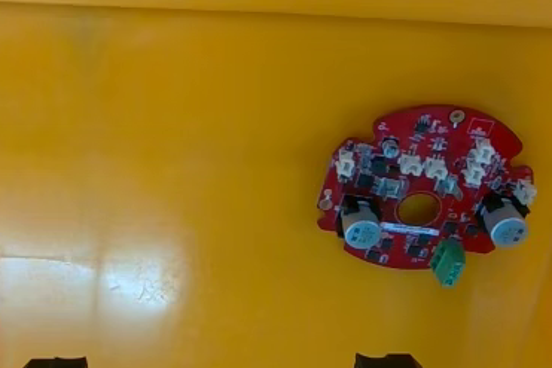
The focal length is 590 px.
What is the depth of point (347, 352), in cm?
30.3
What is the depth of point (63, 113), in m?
0.26
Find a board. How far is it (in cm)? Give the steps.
Location: (424, 188)
Edge pixels: (332, 157), (525, 219)
Span in pixels = sqrt((525 - 332)**2 + (219 - 157)**2) = 203 px
Actual span ~ 8.7 cm
Distance = focal length * actual span / span in pixels = 590 * 8.7 / 203 = 25.3 cm
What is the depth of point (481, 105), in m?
0.26
